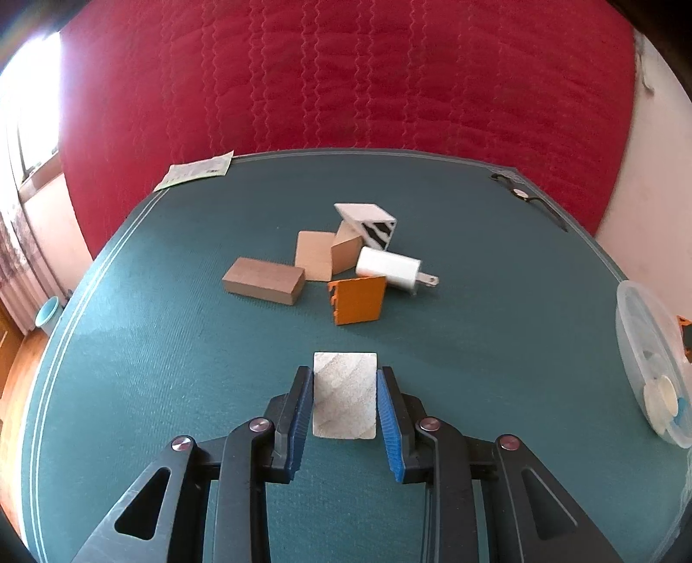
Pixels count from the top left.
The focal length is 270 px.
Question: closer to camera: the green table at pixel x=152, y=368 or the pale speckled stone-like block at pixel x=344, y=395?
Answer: the pale speckled stone-like block

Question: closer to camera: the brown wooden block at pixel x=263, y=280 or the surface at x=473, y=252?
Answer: the brown wooden block at pixel x=263, y=280

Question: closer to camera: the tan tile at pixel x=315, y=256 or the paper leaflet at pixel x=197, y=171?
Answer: the tan tile

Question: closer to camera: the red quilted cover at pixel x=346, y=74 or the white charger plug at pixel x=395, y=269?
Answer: the white charger plug

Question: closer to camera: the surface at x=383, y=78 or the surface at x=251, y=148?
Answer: the surface at x=383, y=78

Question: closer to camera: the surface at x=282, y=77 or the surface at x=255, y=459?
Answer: the surface at x=255, y=459

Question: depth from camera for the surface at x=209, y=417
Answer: roughly 5 in

